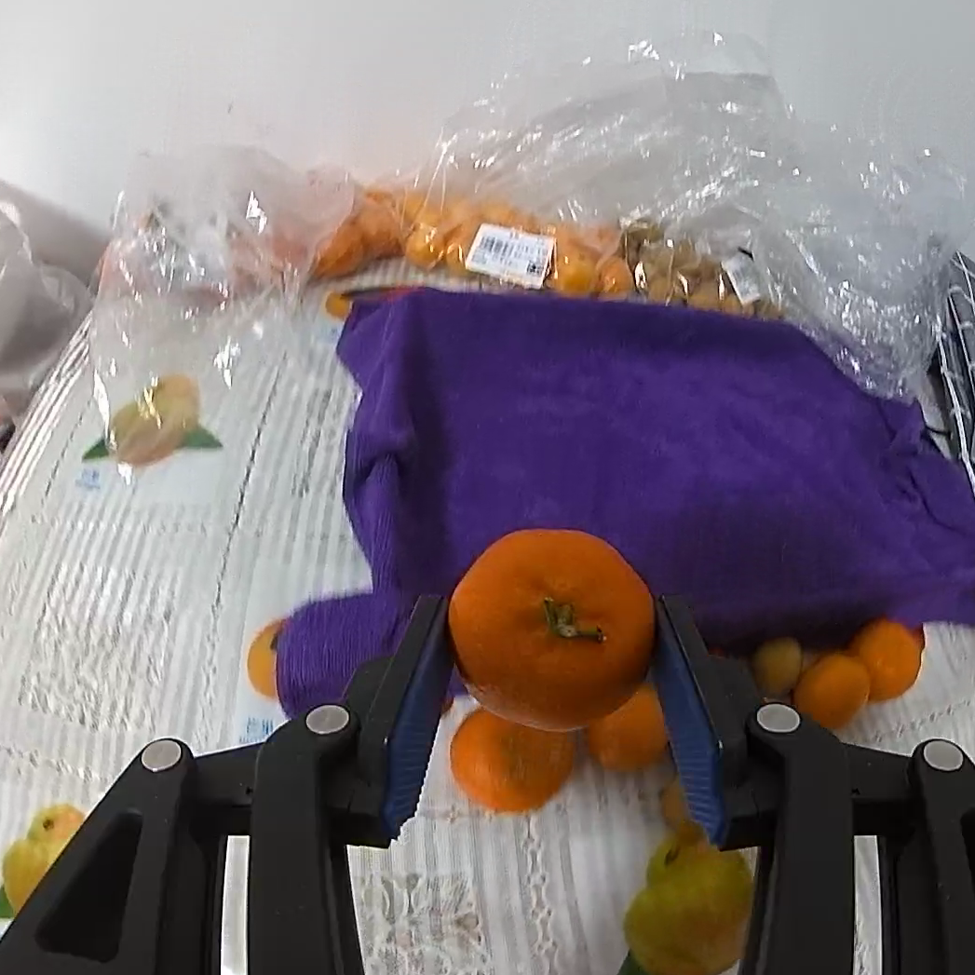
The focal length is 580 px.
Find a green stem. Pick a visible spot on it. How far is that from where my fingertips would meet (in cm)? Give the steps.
Where the fingertips would meet: at (549, 614), depth ≈ 13.1 cm
Green stem: at (561, 615), depth ≈ 10.0 cm
Ahead = object depth - fingertip depth = 10.0 - 13.1 = -3.1 cm
Right of the fingertips ≈ 0.2 cm
Down from the fingertips ≈ -0.8 cm
Distance = √(ahead² + right² + down²) = √((-3.1)² + 0.2² + (-0.8)²) = 3.2 cm
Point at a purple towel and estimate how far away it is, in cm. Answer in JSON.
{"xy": [794, 501], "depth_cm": 29.4}
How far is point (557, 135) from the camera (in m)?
0.383
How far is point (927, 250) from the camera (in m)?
0.317
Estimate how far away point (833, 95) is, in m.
0.383
